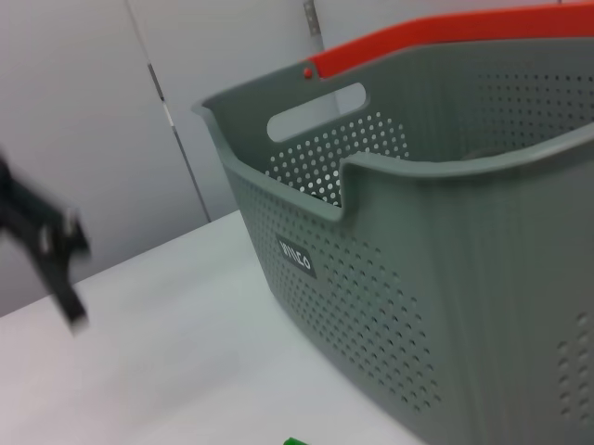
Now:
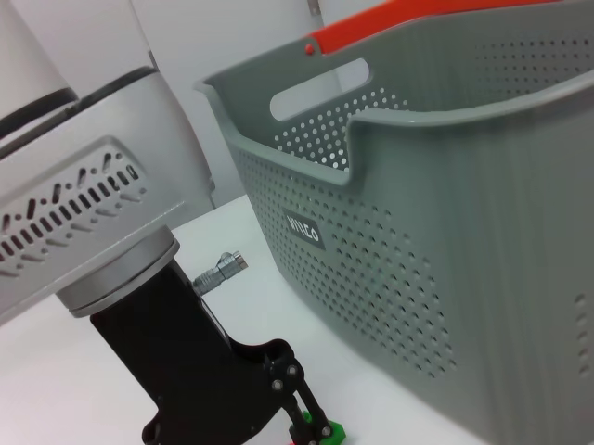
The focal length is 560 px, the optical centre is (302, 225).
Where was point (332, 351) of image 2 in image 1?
[321, 376]
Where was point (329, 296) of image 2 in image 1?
[319, 322]
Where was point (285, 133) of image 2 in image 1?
[281, 155]
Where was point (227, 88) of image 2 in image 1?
[225, 111]
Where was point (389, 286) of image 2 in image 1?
[378, 319]
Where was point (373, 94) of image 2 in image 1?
[369, 117]
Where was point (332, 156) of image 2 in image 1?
[327, 177]
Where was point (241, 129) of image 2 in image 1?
[238, 150]
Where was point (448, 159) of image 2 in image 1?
[437, 208]
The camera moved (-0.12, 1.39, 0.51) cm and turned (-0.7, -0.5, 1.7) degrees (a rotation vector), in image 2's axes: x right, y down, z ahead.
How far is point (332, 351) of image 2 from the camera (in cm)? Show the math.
Match in image 1: (321, 376)
Lens distortion: small
Without the rotation = (321, 376) rotated by (0.7, 0.5, -1.7) degrees = (330, 368)
Parallax in y = 368 − 351 = 17 px
Pixels from centre = 368 − 225 = 143 px
Depth = (focal length × move down − pixels from centre × move ahead) / parallax = (560 × 1.39 − 143 × 0.51) / 17 = (778.4 − 72.93) / 17 = 705.47 / 17 = 41.5 cm
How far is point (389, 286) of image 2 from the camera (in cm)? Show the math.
Match in image 1: (378, 319)
Lens distortion: small
Without the rotation = (378, 319) rotated by (0.7, 0.5, -1.7) degrees = (385, 310)
Parallax in y = 310 − 286 = 24 px
Pixels from centre = 310 − 225 = 85 px
Depth = (focal length × move down − pixels from centre × move ahead) / parallax = (560 × 1.39 − 85 × 0.51) / 24 = (778.4 − 43.35) / 24 = 735.05 / 24 = 30.6 cm
